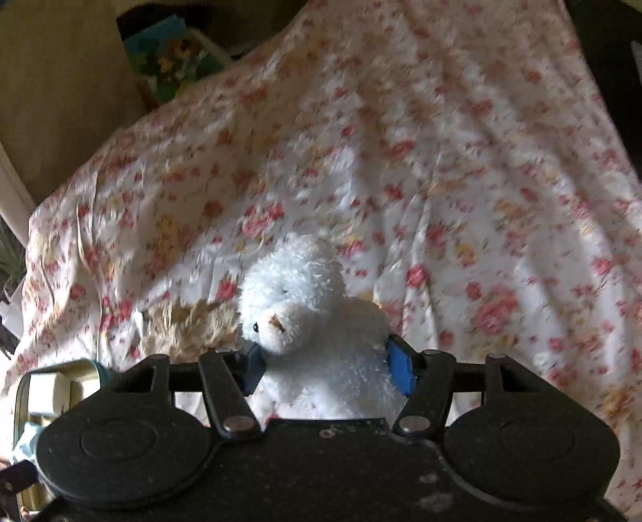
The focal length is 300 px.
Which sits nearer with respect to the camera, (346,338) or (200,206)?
(346,338)

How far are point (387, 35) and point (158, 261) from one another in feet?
1.885

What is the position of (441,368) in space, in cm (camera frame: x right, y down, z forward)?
(3.4, 3.1, 8.3)

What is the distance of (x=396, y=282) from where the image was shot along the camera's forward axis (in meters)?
0.248

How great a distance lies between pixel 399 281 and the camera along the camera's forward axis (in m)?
0.248

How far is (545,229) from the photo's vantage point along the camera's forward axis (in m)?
0.257

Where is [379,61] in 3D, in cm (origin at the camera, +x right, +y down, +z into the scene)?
(9.1, -37.0, 45.1)

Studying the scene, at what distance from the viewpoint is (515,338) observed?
204 mm

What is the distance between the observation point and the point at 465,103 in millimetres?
389

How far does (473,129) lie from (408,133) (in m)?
0.096

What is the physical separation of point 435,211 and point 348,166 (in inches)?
4.55

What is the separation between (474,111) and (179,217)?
1.448 feet

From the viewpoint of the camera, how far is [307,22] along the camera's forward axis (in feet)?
1.471

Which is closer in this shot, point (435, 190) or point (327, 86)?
point (435, 190)

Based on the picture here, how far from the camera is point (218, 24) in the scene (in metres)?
0.728

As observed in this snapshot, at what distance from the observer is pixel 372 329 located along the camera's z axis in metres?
0.120

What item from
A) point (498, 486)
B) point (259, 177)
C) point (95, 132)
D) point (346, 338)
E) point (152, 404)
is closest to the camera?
point (498, 486)

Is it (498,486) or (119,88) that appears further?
(119,88)

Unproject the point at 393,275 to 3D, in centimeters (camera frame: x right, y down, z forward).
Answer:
(5.5, 0.9, 25.2)

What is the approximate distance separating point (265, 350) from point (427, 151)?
1.087 ft

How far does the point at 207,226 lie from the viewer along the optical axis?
32.2cm

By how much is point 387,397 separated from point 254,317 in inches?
2.45

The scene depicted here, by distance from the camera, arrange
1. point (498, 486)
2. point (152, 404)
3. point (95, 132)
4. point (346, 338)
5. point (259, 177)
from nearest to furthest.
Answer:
point (498, 486) → point (152, 404) → point (346, 338) → point (259, 177) → point (95, 132)
